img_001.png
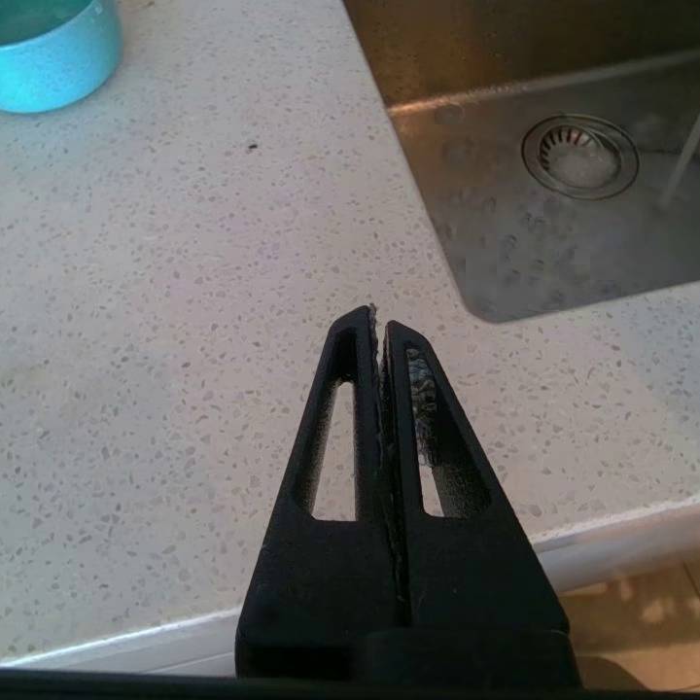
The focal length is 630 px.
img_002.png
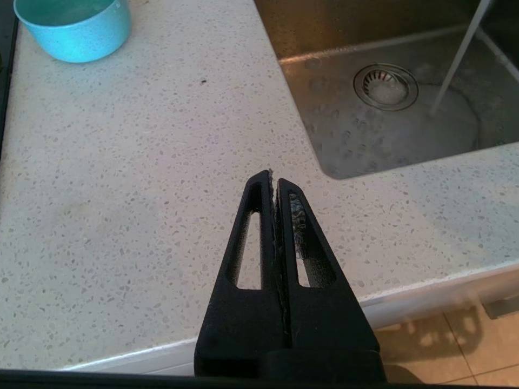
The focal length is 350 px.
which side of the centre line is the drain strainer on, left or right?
Right
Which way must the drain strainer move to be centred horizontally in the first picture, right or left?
Left
